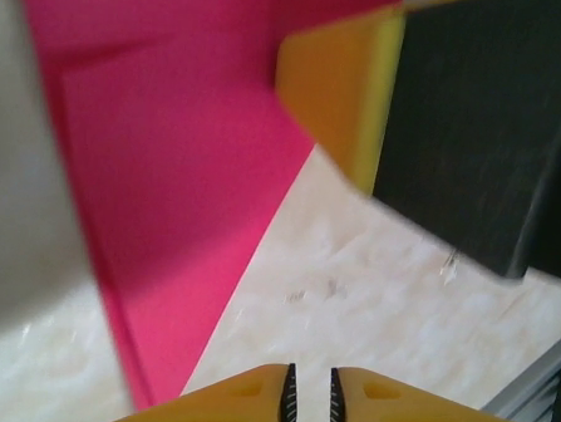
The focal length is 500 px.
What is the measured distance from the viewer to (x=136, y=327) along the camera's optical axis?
0.121 meters

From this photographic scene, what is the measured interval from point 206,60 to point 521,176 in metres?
0.069

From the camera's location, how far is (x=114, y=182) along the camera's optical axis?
10.7cm

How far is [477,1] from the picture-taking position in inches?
3.05

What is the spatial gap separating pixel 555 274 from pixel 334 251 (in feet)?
0.226

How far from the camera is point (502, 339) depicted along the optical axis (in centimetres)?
24.4

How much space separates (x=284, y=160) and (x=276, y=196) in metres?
0.010

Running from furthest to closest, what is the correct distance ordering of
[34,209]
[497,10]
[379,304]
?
1. [379,304]
2. [34,209]
3. [497,10]

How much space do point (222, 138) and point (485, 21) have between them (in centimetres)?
6.3

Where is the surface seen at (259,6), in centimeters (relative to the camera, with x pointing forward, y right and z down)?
(11.3, -0.5, -4.7)

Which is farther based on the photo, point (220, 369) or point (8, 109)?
point (220, 369)

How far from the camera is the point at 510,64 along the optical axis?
7.9 centimetres

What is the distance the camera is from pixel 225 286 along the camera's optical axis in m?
0.133

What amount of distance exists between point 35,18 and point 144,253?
53 millimetres

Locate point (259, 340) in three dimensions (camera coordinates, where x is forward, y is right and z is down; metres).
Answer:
(0.146, -0.006, 0.038)

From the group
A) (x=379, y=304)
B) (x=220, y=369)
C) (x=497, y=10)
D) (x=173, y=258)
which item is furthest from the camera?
(x=379, y=304)

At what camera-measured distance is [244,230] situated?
0.428ft

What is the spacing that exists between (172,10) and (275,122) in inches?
1.43

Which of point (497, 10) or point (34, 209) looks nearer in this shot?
point (497, 10)

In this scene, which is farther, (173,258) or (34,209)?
(173,258)

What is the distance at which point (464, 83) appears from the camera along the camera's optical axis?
0.272 ft

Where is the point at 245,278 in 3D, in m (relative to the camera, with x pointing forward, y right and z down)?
(0.136, -0.009, 0.018)

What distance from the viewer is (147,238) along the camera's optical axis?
0.378 feet
